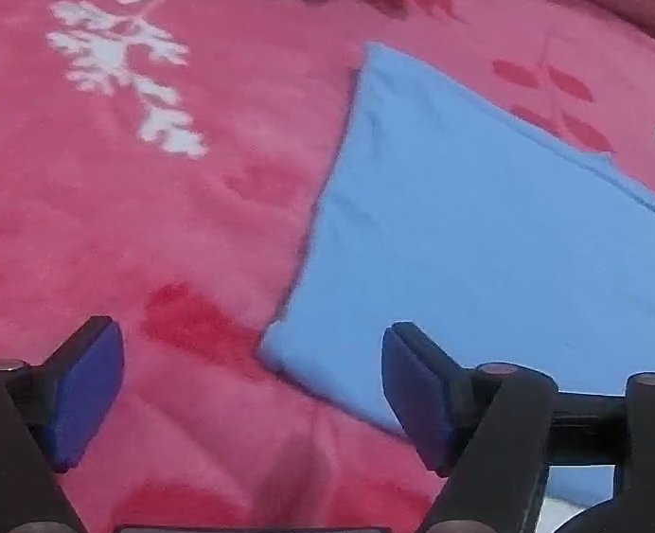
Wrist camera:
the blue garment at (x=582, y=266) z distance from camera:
340 millimeters
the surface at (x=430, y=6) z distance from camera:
584 millimeters
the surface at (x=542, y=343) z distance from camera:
277 millimeters
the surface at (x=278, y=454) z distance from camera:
180 millimeters
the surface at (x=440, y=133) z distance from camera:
368 millimeters
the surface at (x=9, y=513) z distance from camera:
67 millimeters
